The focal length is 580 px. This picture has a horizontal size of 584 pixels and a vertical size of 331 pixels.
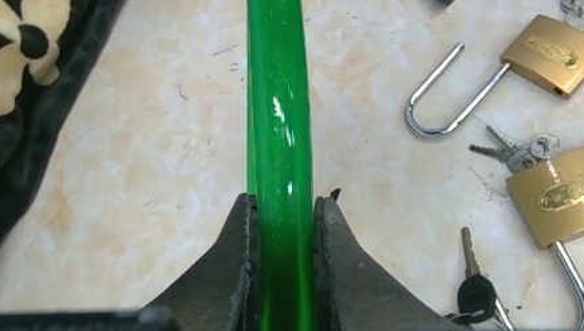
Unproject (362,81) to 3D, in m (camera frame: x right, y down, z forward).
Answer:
(0.056, -0.068, 0.462)

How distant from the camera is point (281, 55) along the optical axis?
5.04 inches

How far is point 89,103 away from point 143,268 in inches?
7.18

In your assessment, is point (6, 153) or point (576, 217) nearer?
point (576, 217)

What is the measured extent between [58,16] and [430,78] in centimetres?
33.7

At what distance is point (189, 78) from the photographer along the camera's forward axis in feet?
1.71

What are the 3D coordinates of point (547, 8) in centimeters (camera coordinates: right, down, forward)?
(19.4, -11.9, 43.3)

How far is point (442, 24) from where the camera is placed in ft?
1.50

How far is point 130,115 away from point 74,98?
72 mm

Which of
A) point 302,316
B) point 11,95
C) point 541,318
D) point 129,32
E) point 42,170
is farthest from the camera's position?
point 129,32

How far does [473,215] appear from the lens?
39.3cm

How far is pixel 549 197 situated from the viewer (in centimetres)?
36.7

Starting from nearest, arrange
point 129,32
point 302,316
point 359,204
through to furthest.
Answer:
point 302,316
point 359,204
point 129,32

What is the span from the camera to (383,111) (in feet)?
1.46

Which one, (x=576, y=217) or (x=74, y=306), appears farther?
(x=74, y=306)

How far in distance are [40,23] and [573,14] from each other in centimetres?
44.0

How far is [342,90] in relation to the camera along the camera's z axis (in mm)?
464

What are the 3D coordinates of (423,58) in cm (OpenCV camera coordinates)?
(10.3, -8.4, 45.1)

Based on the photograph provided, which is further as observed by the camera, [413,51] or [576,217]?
[413,51]

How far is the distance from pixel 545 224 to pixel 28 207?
42.7cm

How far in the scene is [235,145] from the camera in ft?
1.56

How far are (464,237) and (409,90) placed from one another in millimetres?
123

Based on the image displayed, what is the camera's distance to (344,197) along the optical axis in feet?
1.40
